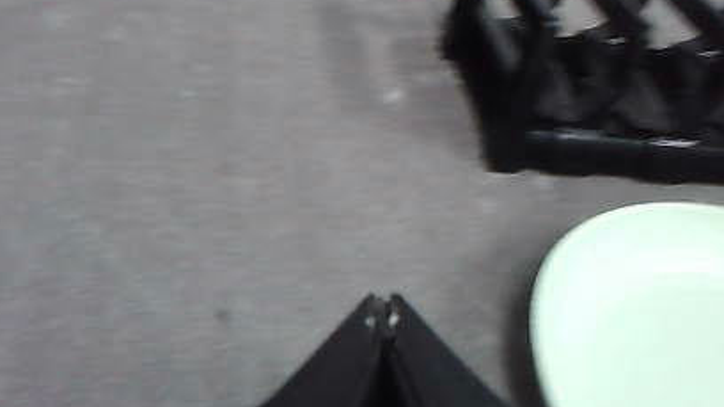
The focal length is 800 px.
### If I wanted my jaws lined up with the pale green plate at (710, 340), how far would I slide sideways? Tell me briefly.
Around 5.0 inches right.

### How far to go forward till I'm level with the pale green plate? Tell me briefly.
About 6.0 inches.

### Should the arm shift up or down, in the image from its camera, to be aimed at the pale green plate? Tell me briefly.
Looks like down.

